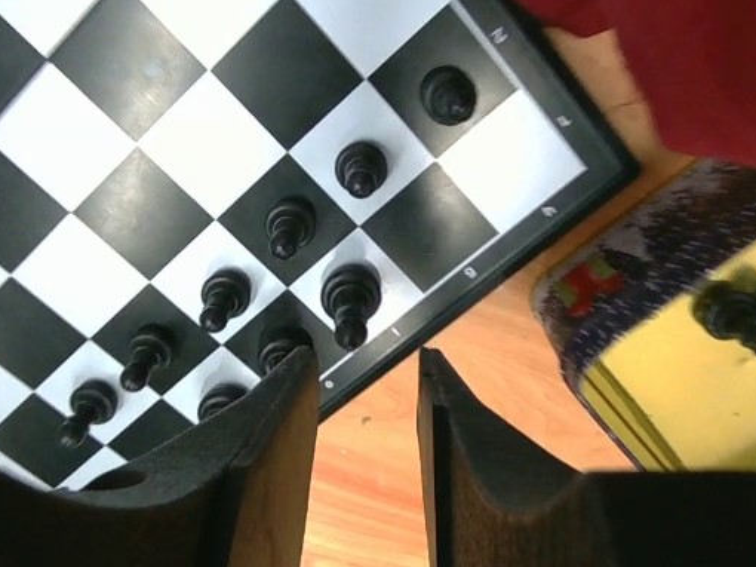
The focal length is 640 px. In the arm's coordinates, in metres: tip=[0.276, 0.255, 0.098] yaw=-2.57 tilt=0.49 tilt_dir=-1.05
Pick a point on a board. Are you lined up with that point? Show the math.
Board: pixel (64, 92)
Going straight down, the gripper lands at: (369, 269)
Offset right in the picture ~ -0.087 m
Offset up in the picture ~ 0.056 m
Picture right, in the arm's axes = (cos(yaw), sin(yaw)) = (cos(-2.57), sin(-2.57)) = (-0.841, -0.541)
Picture up, in the arm's axes = (-sin(yaw), cos(yaw)) = (0.541, -0.841)
Move = offset right * picture right + offset up * picture up = -0.087 * (-0.841, -0.541) + 0.056 * (0.541, -0.841) = (0.103, 0.000) m
Goal = tip + move = (0.276, 0.255) + (0.103, 0.000) = (0.379, 0.255) m
Distance to move = sqrt(0.103**2 + 0.000**2) = 0.103 m
Lined up (within 0.02 m)? 0.103 >= 0.02, so no
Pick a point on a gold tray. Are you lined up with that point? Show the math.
Gold tray: pixel (706, 408)
Going straight down, the gripper lands at: (369, 269)
Offset right in the picture ~ 0.130 m
Offset up in the picture ~ -0.066 m
Picture right, in the arm's axes = (cos(yaw), sin(yaw)) = (cos(-2.57), sin(-2.57)) = (-0.841, -0.541)
Picture up, in the arm's axes = (-sin(yaw), cos(yaw)) = (0.541, -0.841)
Move = offset right * picture right + offset up * picture up = 0.130 * (-0.841, -0.541) + (-0.066) * (0.541, -0.841) = (-0.145, -0.015) m
Goal = tip + move = (0.276, 0.255) + (-0.145, -0.015) = (0.131, 0.240) m
Distance to move = sqrt((-0.145)**2 + (-0.015)**2) = 0.146 m
Lined up (within 0.02 m)? 0.146 >= 0.02, so no
